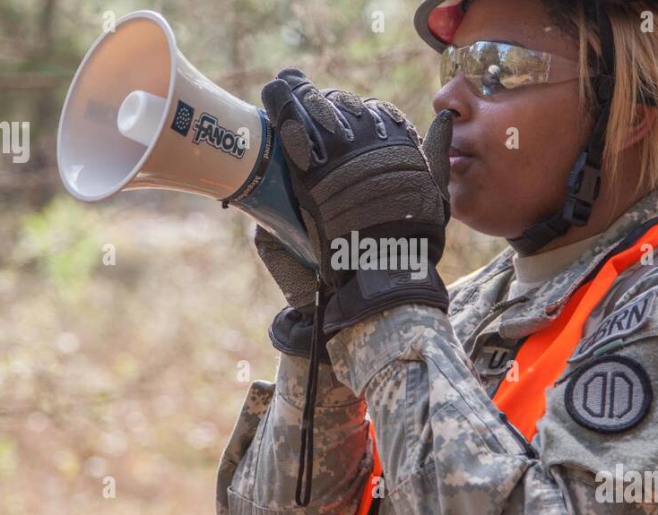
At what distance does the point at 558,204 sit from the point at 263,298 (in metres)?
3.58

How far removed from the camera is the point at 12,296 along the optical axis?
9.04 meters

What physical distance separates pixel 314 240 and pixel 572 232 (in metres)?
0.57

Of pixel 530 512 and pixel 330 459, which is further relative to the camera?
pixel 330 459

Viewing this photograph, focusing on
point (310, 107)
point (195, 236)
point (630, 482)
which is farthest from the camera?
point (195, 236)

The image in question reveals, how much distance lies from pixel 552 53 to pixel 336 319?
0.68 m

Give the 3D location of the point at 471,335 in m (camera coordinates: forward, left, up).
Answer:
(2.29, -0.29, -0.16)

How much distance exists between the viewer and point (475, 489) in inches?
64.7

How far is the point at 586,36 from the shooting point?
215 cm

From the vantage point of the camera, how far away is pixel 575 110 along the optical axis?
2133 mm

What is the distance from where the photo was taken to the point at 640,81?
6.96 feet

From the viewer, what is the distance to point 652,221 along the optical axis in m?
2.12

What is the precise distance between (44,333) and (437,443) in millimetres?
7047

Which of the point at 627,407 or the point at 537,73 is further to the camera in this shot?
the point at 537,73

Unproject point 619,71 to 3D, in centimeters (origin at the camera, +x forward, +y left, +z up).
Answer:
(210, -54, 35)

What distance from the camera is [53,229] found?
6.82m

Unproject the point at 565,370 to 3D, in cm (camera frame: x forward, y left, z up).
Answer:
(183, -38, -18)

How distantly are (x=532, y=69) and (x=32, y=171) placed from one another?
21.3 feet

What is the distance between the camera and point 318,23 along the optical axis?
5.29 metres

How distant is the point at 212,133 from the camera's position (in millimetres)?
1957

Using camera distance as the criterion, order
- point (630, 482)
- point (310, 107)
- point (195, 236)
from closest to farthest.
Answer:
point (630, 482) → point (310, 107) → point (195, 236)

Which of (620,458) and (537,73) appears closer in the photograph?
(620,458)

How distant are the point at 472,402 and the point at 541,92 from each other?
686mm
